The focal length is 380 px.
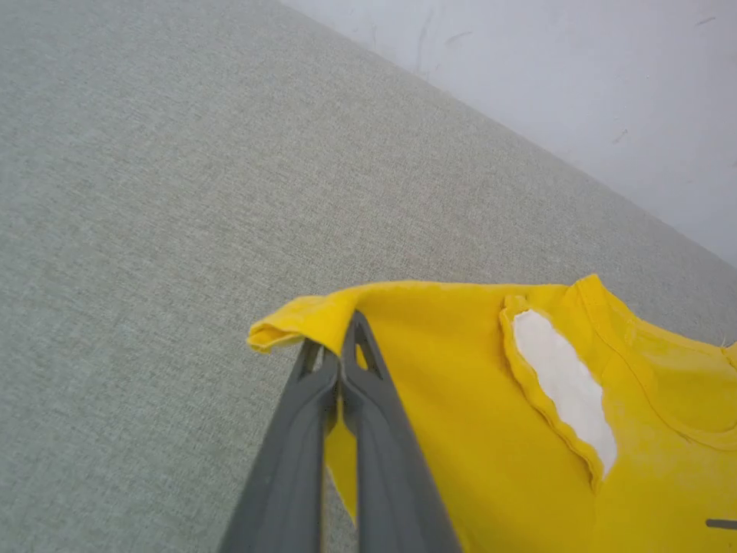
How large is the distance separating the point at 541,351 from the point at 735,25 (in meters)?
0.405

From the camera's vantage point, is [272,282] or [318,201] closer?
[272,282]

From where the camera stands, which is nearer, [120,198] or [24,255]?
[24,255]

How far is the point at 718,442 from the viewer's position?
22.2 centimetres

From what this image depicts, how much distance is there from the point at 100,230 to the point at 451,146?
243mm

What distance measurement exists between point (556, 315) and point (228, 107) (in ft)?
0.777

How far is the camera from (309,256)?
19.6 cm

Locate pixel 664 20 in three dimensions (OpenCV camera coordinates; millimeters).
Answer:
(292, -252, 362)

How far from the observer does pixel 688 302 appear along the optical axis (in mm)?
300

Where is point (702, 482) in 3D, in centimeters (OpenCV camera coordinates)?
(17.9, 11.1, 20.4)

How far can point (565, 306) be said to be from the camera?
22.9 cm

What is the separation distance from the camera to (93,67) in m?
0.219

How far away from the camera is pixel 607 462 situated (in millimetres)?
193

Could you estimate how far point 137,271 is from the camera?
16.5cm

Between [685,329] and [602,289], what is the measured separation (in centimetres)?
9.7

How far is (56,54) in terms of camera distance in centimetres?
21.7

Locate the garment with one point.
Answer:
(477,430)

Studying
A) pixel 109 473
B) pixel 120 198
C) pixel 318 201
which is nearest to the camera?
pixel 109 473
